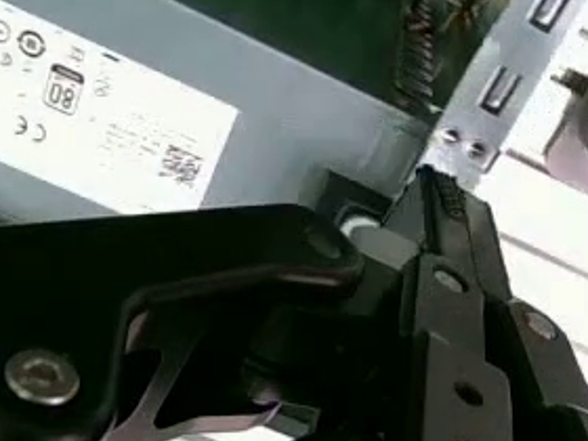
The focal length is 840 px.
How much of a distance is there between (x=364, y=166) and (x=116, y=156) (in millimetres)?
66

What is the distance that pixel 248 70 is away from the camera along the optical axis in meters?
0.212

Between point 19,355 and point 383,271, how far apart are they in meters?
0.063

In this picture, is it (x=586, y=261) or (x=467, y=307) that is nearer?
(x=467, y=307)

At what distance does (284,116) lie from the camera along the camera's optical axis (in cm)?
21.6

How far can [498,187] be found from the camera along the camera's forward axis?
15.13 inches

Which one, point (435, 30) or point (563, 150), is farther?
point (563, 150)

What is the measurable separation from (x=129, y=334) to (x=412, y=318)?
37 mm

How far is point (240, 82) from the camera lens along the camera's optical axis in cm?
21.3

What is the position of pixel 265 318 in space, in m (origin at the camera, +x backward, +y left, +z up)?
(-0.111, 0.004, -0.013)

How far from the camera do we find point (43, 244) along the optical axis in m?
0.095

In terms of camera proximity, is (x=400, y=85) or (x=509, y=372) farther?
(x=400, y=85)

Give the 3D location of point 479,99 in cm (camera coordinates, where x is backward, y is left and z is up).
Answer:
(-19.2, -4.3, 2.8)

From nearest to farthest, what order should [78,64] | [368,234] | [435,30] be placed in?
1. [368,234]
2. [78,64]
3. [435,30]

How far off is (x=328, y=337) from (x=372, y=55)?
0.139 m

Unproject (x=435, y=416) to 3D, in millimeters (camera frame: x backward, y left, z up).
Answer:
(-86, -15, -21)

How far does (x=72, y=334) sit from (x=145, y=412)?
2.2cm

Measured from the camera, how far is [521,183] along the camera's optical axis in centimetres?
38.1

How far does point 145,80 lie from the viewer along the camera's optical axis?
8.53 inches

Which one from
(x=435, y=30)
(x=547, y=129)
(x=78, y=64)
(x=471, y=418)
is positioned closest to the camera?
(x=471, y=418)

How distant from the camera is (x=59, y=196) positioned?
23.5cm

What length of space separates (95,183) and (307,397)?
0.135 meters

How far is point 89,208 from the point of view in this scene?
236 mm
